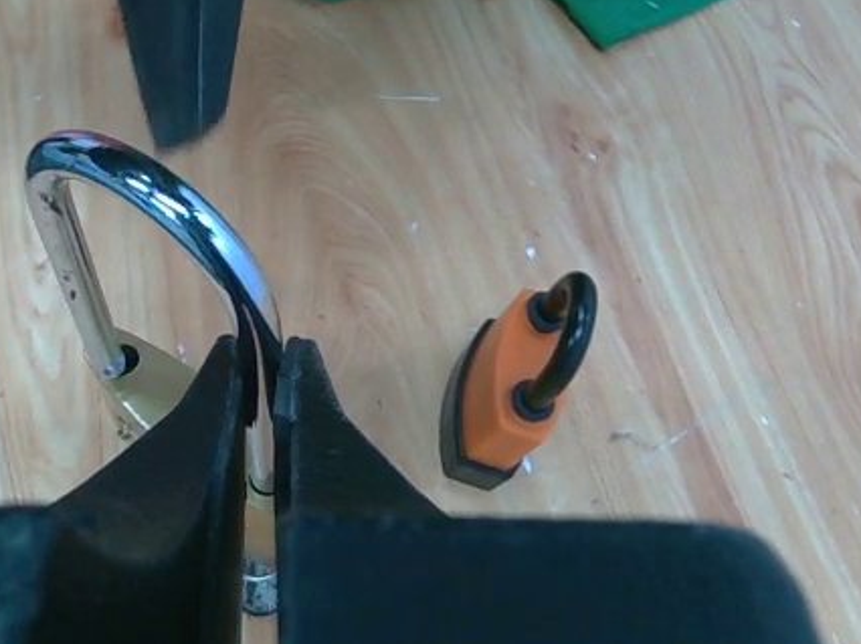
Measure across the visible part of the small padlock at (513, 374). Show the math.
Actual size ≈ 5.8 cm
Edges: (469, 483), (549, 287)
Apparent size = √((549 − 469)² + (483 − 287)²) = 212 px
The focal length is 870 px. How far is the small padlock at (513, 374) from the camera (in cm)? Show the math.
Depth = focal length × actual size ÷ apparent size = 870 × 5.8 ÷ 212 = 23.8 cm
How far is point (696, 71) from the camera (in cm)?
34.4
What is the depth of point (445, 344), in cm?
26.7
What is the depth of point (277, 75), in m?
0.309
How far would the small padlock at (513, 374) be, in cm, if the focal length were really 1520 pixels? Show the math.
Depth = focal length × actual size ÷ apparent size = 1520 × 5.8 ÷ 212 = 41.6 cm
